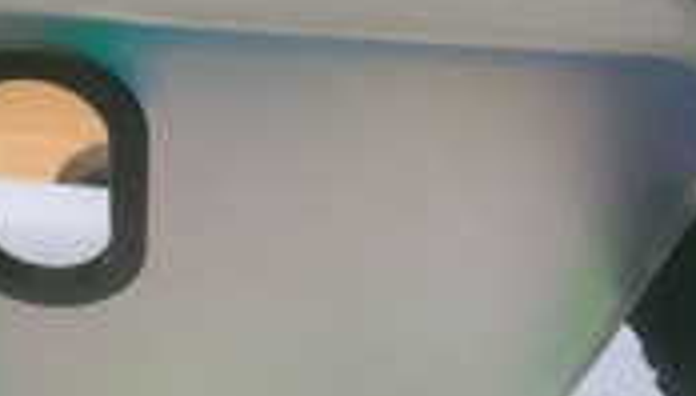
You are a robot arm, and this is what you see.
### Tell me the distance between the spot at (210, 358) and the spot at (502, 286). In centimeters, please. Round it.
approx. 3 cm

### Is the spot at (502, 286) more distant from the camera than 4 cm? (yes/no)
yes

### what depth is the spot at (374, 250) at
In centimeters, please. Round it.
approx. 7 cm

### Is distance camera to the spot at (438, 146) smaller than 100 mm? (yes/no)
yes

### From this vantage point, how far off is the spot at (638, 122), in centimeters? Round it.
approx. 7 cm

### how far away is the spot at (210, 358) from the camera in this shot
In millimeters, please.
approx. 83 mm

